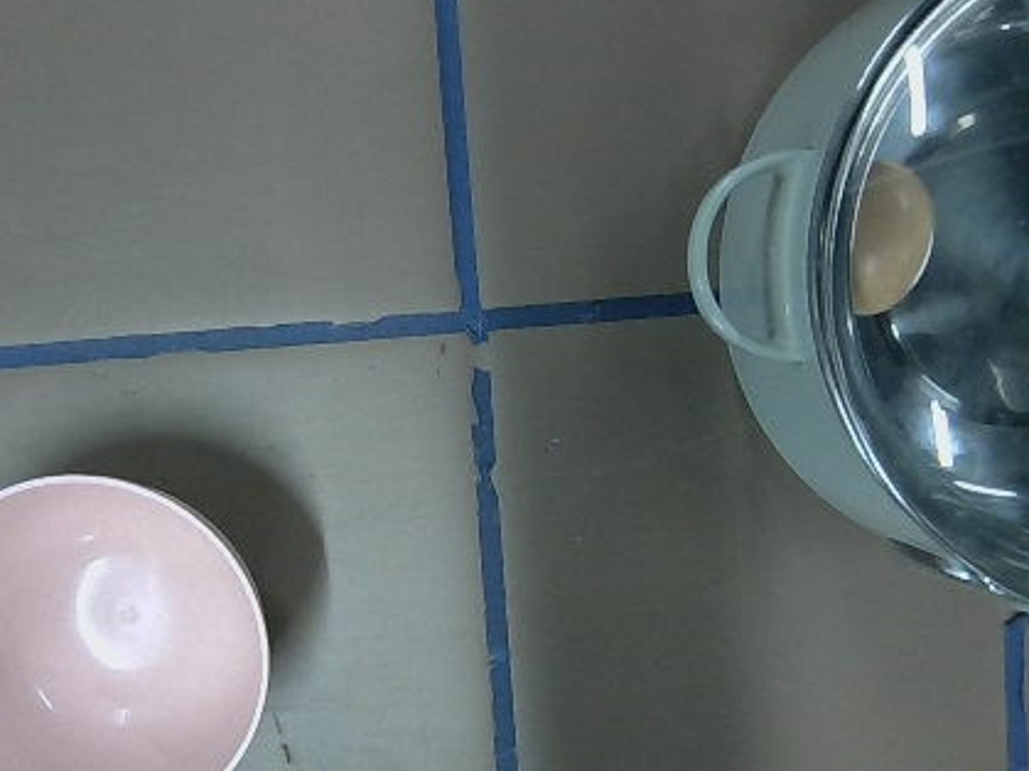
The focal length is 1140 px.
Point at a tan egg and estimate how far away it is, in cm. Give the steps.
Pixel: (892, 239)
Endpoints: (884, 310), (900, 166)
Size in pixels = sqrt((900 - 884)**2 + (310 - 166)**2) = 145 px
Physical size ~ 5.5 cm
Distance from the camera = focal length * physical size / size in pixels = 1140 * 5.5 / 145 = 43.2 cm
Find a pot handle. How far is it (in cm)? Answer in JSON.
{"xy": [794, 168], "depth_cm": 38.7}
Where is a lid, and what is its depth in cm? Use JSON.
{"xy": [1022, 288], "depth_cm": 47.7}
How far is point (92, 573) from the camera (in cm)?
51.5
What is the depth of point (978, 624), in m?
0.529
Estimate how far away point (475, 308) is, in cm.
51.0
